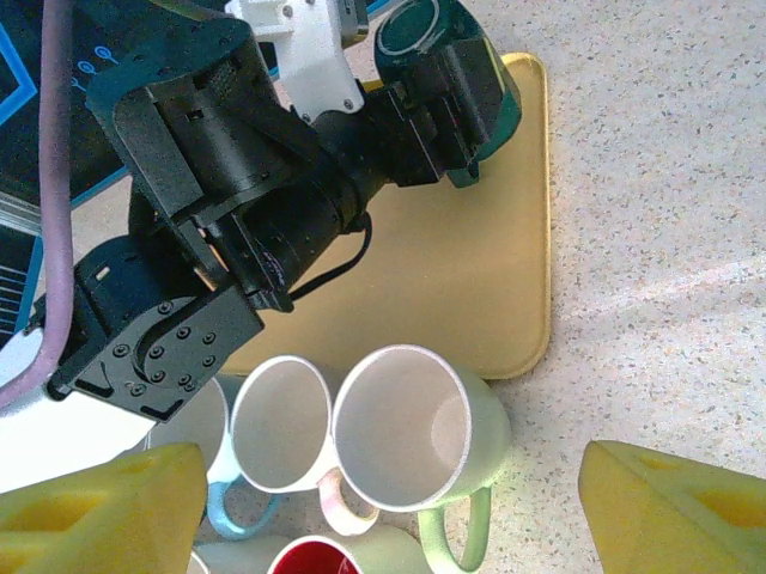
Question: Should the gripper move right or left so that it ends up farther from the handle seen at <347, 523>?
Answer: right

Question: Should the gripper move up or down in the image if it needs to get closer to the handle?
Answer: down

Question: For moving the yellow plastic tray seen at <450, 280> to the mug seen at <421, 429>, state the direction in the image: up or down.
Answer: down

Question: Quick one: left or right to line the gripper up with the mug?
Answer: right

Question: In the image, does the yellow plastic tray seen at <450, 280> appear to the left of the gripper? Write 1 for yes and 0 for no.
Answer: 0

